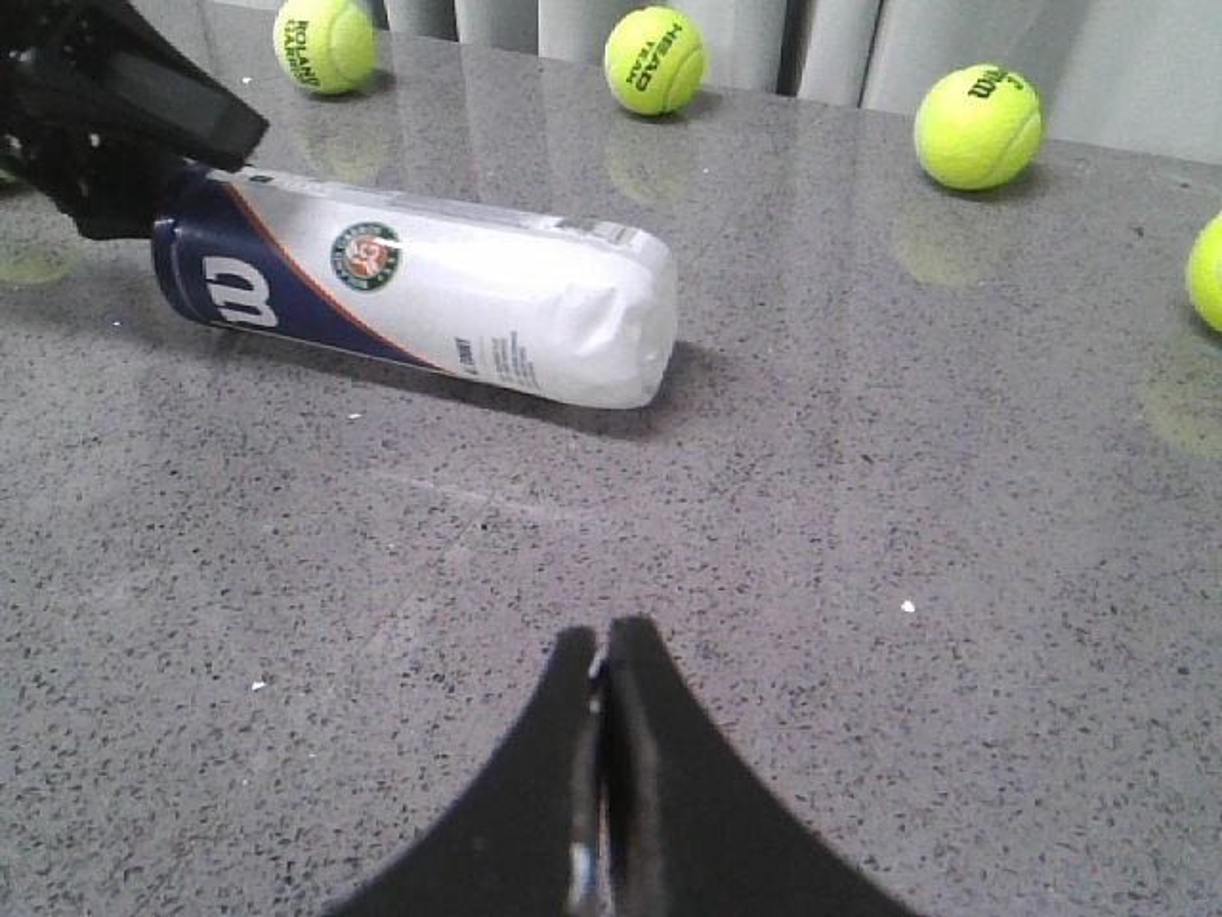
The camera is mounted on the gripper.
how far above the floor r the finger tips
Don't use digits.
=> fifteen centimetres
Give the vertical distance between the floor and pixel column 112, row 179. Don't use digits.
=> seven centimetres
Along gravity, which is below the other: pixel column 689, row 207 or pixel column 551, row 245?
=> pixel column 689, row 207
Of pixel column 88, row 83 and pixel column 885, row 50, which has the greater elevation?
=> pixel column 88, row 83
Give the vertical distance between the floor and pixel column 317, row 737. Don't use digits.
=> zero centimetres
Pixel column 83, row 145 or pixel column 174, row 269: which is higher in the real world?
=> pixel column 83, row 145
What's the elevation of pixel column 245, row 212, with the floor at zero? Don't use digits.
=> seven centimetres
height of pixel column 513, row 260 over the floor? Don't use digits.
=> seven centimetres
